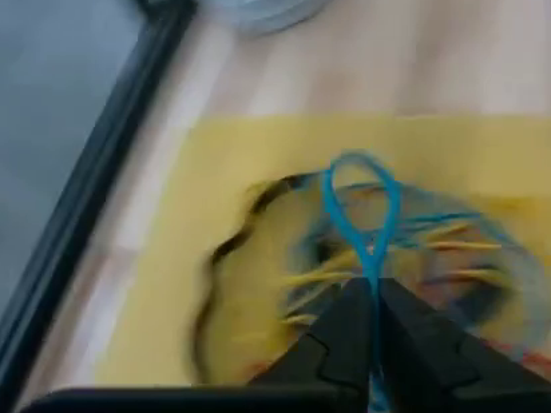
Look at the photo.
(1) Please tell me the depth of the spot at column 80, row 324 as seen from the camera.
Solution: 0.325 m
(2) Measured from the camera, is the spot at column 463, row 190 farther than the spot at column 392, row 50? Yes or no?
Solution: no
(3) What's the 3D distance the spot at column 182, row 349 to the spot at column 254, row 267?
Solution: 0.069 m
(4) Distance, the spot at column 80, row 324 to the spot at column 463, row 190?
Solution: 0.279 m
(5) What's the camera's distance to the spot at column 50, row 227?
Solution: 0.365 m
